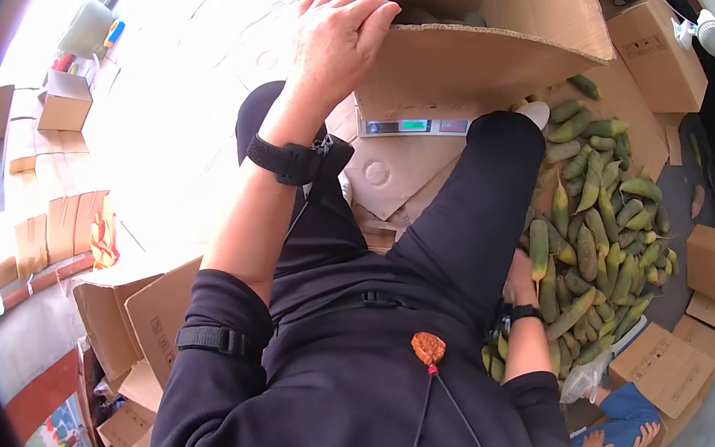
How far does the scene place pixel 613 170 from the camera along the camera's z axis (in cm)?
62.9

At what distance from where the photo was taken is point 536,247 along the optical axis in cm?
67.6

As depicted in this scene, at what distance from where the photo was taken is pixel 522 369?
326mm

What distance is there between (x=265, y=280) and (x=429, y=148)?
0.66 metres

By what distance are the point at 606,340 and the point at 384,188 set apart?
1.09m

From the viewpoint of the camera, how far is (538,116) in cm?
60.1

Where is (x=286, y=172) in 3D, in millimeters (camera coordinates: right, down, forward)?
(-61, -44, 229)

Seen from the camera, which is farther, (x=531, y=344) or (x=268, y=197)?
(x=531, y=344)

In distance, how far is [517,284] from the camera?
0.46 meters

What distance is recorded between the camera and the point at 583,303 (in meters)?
0.61

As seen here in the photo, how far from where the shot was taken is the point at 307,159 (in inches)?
9.56

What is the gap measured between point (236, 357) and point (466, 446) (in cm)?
18.4

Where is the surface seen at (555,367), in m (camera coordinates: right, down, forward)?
(0.627, 0.466, 0.644)

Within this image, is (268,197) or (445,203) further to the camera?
(445,203)

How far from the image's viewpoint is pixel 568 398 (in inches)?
29.25

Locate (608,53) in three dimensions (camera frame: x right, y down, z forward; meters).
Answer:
(0.287, -0.214, 0.179)

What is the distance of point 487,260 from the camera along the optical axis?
350 mm

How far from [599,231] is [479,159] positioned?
25.37 inches

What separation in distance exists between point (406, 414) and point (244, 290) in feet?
0.57

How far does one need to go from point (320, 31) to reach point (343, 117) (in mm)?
617
